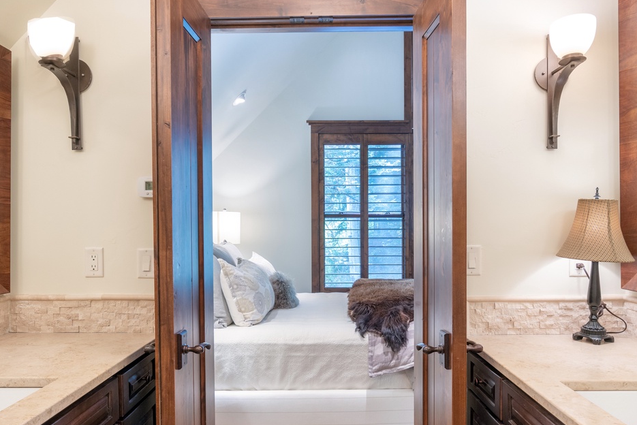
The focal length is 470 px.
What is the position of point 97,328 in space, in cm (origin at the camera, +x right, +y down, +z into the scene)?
(-92, 49, 195)

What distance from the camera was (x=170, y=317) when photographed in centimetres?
134

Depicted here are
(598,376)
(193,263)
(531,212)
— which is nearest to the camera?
(598,376)

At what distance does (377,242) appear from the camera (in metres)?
5.67

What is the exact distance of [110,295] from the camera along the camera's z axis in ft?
6.45

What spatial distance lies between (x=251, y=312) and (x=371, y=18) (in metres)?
1.85

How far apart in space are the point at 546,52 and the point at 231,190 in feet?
14.0

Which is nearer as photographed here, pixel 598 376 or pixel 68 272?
pixel 598 376

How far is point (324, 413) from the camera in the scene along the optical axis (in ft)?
8.65

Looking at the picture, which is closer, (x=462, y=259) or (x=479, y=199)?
(x=462, y=259)

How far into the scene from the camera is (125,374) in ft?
5.06

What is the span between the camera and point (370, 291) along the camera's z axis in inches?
127

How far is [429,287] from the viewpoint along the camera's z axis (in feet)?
5.51

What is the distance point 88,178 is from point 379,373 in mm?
1798

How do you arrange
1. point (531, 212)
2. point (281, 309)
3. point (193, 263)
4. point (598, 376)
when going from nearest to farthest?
1. point (598, 376)
2. point (193, 263)
3. point (531, 212)
4. point (281, 309)

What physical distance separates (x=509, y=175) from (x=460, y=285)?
2.67 ft

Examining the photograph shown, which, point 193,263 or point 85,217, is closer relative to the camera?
point 193,263

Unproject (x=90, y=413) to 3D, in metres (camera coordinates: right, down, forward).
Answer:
(-0.65, 0.57, 1.31)

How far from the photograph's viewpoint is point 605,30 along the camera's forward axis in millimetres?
1996

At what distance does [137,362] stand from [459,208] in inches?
47.7

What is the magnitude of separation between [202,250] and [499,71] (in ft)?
4.58

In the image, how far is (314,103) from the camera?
5765 millimetres

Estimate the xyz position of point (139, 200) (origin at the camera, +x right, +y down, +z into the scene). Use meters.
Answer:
(-0.75, -0.05, 1.99)
